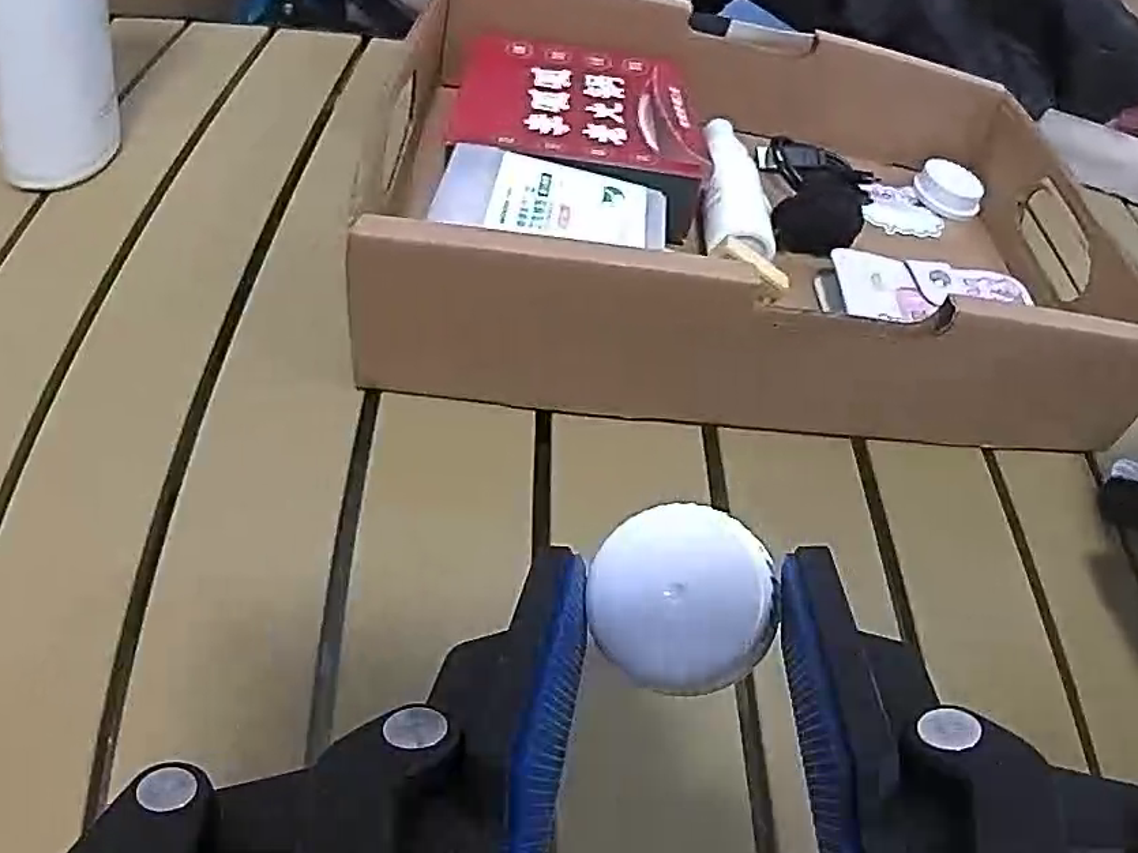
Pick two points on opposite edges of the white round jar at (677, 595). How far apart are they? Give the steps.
True size: about 2.7 cm
Opposite edges: (674, 502), (682, 696)
Size in pixels = sqrt((682 - 674)^2 + (696 - 502)^2) = 194 px
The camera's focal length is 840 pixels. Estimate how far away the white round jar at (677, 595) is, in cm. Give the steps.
Distance from the camera = focal length * true size / size in pixels = 840 * 2.7 / 194 = 11.7 cm
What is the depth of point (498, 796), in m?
0.070
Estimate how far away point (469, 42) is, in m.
0.370
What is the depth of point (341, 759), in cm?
6.9
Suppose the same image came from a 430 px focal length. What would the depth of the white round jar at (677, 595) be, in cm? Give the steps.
Distance from the camera = focal length * true size / size in pixels = 430 * 2.7 / 194 = 6.0 cm
